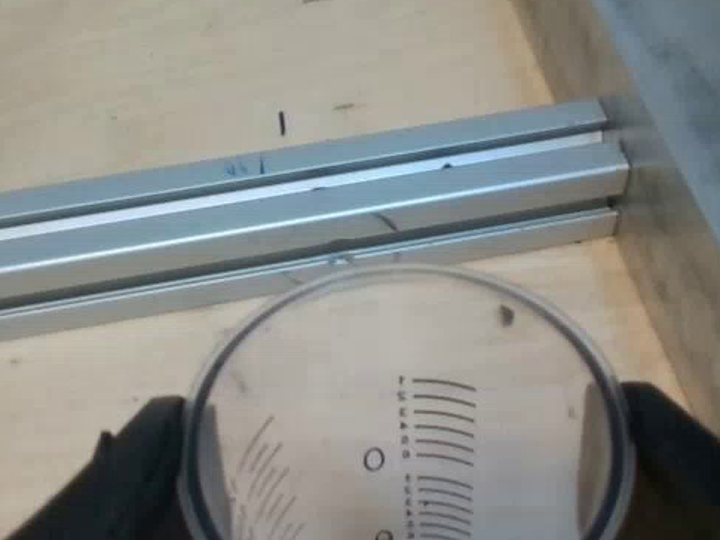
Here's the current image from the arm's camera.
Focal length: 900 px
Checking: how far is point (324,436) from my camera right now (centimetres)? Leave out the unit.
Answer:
14.4
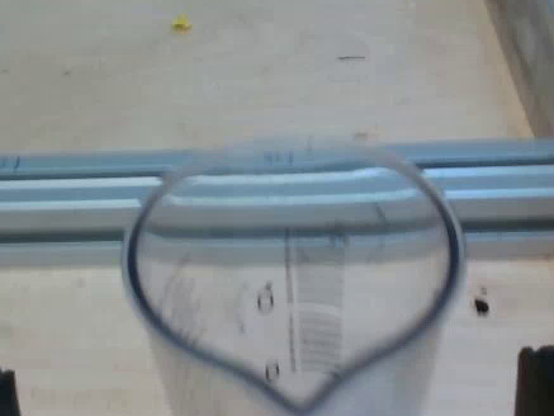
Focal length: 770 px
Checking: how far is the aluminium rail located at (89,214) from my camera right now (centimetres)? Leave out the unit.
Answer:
25.7
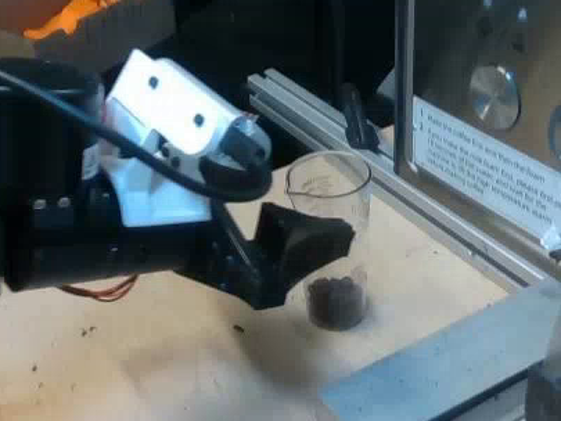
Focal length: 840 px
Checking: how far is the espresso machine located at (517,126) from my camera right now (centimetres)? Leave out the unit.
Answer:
23.8
